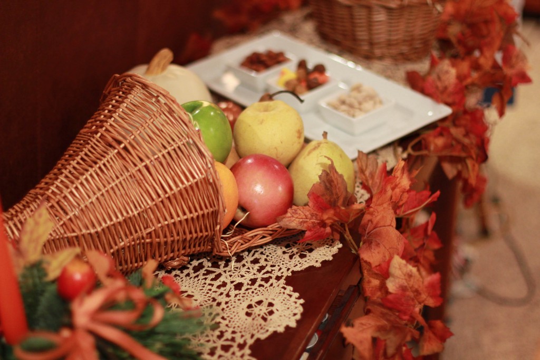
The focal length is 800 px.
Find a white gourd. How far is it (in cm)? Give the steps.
Position in the image: (173, 77)
Endpoints: (138, 65), (211, 99)
Span in the image = sqrt((211 - 138)^2 + (99 - 65)^2) = 81 px
Actual span ≈ 10.3 cm
Distance from the camera = focal length * actual span / span in the image = 800 * 10.3 / 81 = 101.7 cm
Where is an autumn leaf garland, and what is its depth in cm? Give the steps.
Position in the image: (382, 255)
Endpoints: (359, 152), (421, 354)
Span in the image = sqrt((421 - 359)^2 + (354 - 152)^2) = 211 px
Actual span ≈ 22.7 cm
Distance from the camera = focal length * actual span / span in the image = 800 * 22.7 / 211 = 86.1 cm
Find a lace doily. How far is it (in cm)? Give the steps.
Position in the image: (248, 293)
Endpoints: (193, 338), (334, 241)
Span in the image = sqrt((334 - 193)^2 + (338 - 241)^2) = 171 px
Actual span ≈ 17.9 cm
Distance from the camera = focal length * actual span / span in the image = 800 * 17.9 / 171 = 83.7 cm
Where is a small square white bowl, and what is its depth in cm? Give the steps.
Position in the image: (357, 120)
Endpoints: (320, 113), (387, 116)
Span in the image = sqrt((387 - 320)^2 + (116 - 113)^2) = 67 px
Actual span ≈ 9.1 cm
Distance from the camera = focal length * actual span / span in the image = 800 * 9.1 / 67 = 108.7 cm
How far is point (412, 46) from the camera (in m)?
1.274
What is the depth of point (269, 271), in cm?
86.3
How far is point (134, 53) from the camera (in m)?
1.143
